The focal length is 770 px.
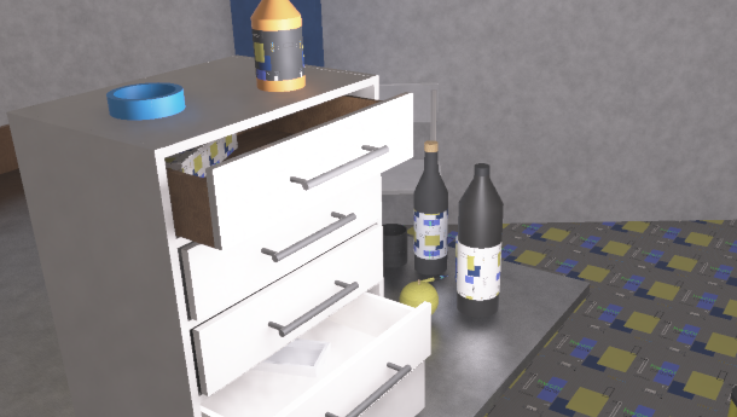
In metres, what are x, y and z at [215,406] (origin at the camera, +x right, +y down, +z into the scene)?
(-0.222, 0.289, 1.116)

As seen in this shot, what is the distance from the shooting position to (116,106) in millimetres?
944

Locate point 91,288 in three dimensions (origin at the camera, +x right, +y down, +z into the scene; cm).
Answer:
(-36.4, 10.5, 101.3)

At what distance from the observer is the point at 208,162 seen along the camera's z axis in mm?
1069

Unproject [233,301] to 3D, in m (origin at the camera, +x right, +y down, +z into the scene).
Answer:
(-0.172, 0.119, 0.979)

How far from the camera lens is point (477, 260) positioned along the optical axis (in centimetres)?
151.3

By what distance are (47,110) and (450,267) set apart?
39.89 inches

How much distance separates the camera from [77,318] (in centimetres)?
106.4

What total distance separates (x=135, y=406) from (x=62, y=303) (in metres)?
0.18

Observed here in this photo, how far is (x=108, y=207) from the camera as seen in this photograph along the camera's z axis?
3.025ft

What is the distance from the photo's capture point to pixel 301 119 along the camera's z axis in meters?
1.21

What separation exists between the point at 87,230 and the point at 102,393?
27.0 centimetres

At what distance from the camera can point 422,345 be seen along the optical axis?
119.6cm

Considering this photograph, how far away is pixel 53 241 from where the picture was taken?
40.60 inches

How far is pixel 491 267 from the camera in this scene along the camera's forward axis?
1.52 m
